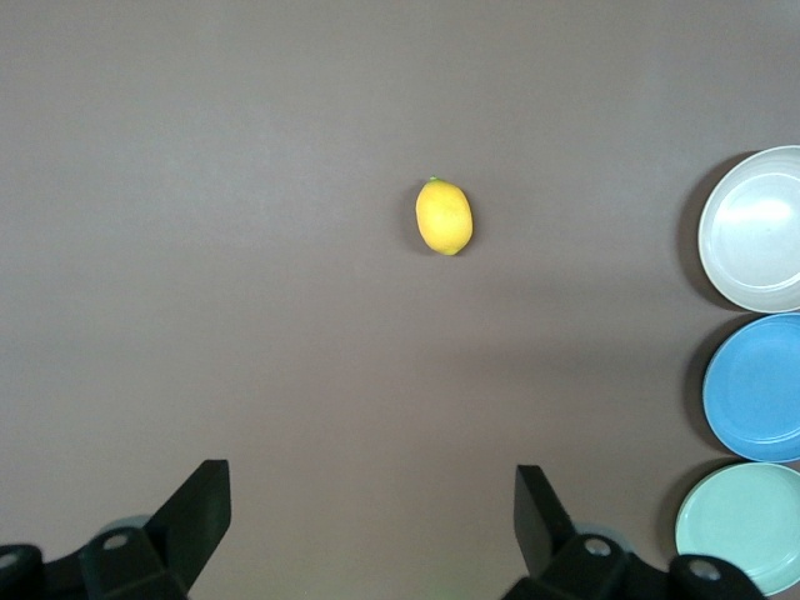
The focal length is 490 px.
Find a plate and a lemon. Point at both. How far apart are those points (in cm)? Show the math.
Plate: pixel (748, 236), depth ≈ 59.1 cm
Lemon: pixel (443, 206), depth ≈ 54.8 cm
Offset in the image plane ≈ 38.0 cm
Depth offset = 59.1 - 54.8 = 4.3 cm
Distance = √(offset in the image plane² + depth offset²) = √(38.0² + 4.3²) = 38.2 cm
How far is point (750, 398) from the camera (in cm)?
62.2
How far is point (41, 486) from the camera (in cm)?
66.8
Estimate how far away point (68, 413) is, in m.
0.650
